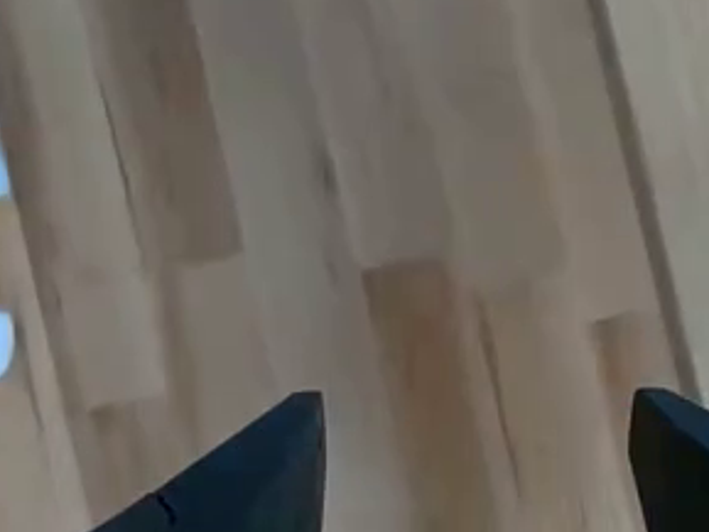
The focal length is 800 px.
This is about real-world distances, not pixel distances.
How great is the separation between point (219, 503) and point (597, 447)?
0.297m

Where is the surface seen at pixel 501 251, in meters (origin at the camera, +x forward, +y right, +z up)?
(0.339, 0.064, 0.006)

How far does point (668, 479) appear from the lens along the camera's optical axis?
0.091 meters

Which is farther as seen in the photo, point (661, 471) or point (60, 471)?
point (60, 471)

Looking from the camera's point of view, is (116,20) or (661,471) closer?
(661,471)

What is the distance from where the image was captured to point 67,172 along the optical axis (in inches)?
13.31

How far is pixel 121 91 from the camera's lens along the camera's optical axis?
13.37 inches

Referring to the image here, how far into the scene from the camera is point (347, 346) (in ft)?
1.106

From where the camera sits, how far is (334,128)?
1.115ft

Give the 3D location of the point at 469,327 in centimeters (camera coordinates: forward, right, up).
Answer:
(33.8, 5.0, -2.6)

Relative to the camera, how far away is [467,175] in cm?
34.0

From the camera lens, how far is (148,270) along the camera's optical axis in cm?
33.7

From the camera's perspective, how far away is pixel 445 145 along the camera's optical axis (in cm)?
34.0

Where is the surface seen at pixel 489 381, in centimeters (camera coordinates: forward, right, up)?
(33.8, 5.8, -5.0)

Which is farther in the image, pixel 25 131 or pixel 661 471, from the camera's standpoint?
pixel 25 131

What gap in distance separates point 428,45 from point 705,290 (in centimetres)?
18.7

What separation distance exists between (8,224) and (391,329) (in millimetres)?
163

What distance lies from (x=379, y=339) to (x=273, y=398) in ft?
0.166

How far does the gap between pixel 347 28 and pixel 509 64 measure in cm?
7.1

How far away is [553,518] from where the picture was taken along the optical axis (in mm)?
337

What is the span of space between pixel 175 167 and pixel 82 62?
0.190ft
